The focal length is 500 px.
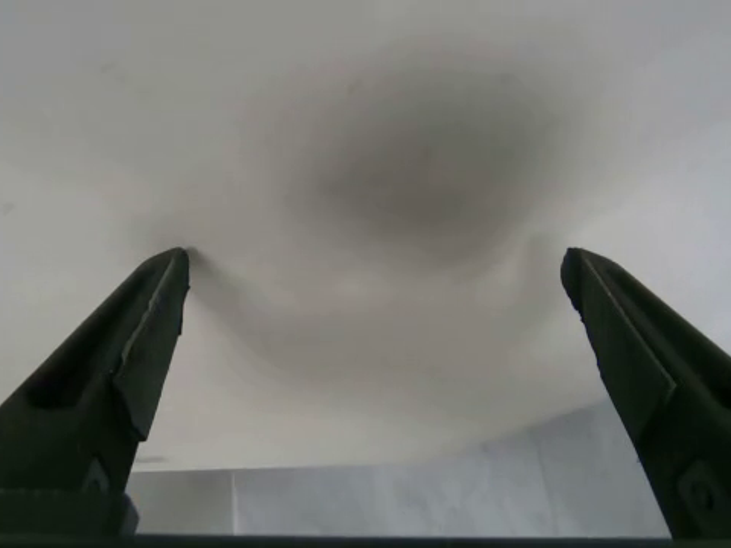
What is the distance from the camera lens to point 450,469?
29.41 inches

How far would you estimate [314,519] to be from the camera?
2.793 feet

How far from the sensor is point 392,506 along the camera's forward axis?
783mm

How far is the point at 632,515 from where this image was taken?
61.6 cm

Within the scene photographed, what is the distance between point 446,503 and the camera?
73.8 cm

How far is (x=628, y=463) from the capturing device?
63.1 cm

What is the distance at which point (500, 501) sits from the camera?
2.297 ft

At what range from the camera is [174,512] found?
802 millimetres
